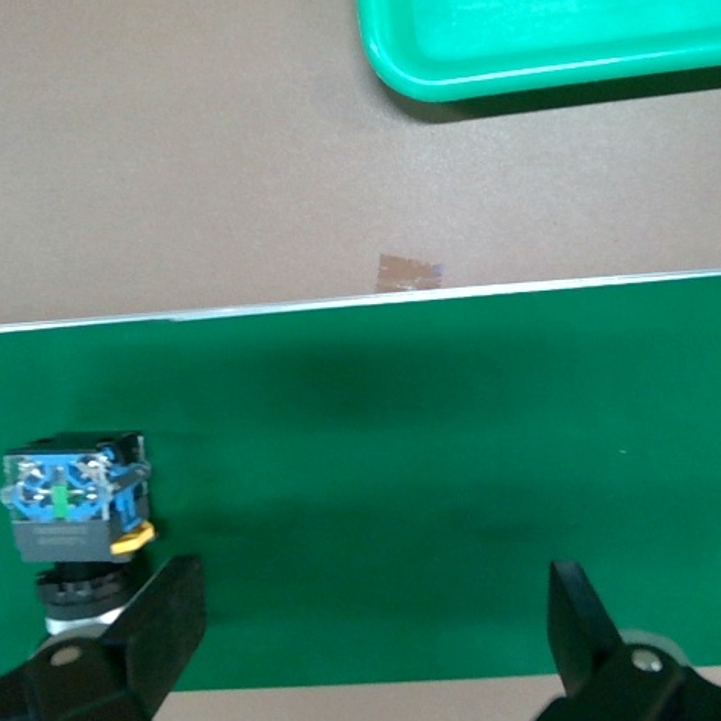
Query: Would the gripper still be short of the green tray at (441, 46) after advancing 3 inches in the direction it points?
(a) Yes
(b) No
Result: a
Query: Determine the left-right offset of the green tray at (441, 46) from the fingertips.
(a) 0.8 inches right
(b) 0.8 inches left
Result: a
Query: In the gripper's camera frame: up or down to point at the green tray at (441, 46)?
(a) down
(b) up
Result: b
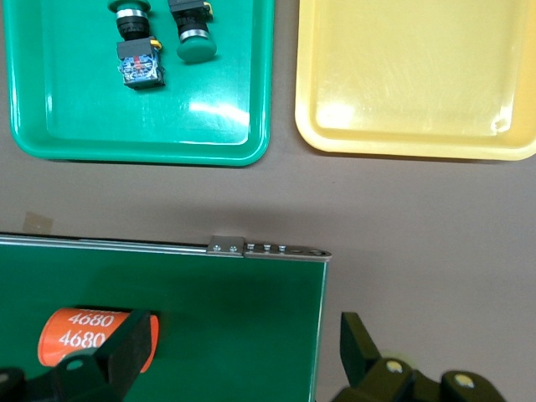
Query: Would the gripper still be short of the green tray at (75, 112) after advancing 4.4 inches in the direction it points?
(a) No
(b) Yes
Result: b
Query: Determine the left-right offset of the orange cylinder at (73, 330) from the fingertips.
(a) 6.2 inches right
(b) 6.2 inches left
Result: b
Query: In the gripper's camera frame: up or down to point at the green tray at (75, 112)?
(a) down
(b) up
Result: b
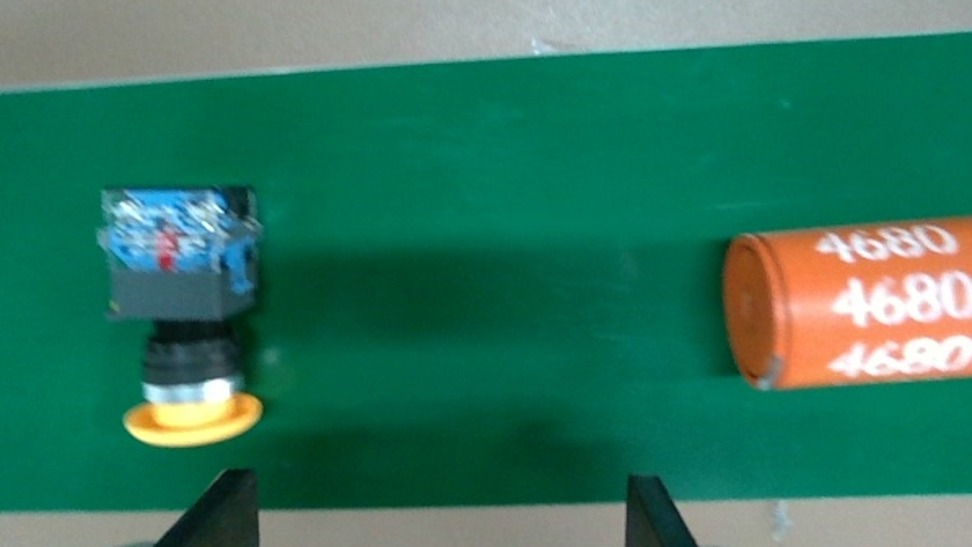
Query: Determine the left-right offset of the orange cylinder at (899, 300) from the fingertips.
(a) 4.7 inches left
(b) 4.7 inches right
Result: b
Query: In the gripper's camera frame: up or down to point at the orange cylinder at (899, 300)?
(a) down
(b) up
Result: b
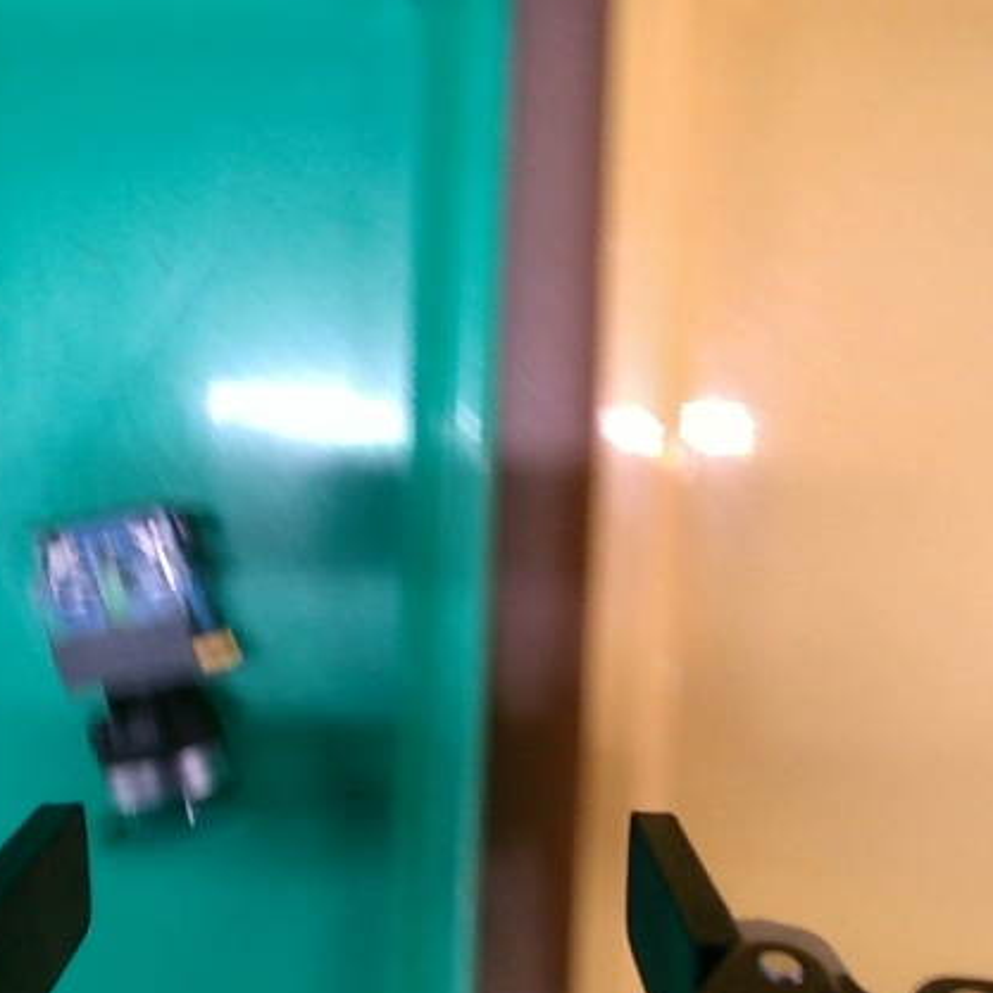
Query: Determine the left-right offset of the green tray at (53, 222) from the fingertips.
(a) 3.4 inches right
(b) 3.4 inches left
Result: b
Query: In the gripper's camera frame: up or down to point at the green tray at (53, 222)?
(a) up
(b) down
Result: a
